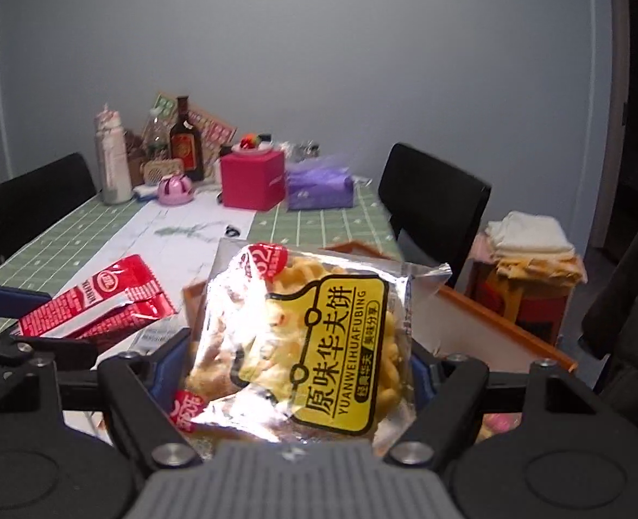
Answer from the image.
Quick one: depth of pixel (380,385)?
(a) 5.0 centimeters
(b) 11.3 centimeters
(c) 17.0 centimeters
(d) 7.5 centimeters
b
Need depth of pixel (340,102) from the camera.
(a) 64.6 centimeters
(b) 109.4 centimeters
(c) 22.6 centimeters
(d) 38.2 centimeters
b
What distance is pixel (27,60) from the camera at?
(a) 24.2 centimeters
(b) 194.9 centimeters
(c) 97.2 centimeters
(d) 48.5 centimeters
c
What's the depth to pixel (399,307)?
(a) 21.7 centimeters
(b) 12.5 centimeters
b
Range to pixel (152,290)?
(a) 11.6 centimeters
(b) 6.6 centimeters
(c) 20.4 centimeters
c
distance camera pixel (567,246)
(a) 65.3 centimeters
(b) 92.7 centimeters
b
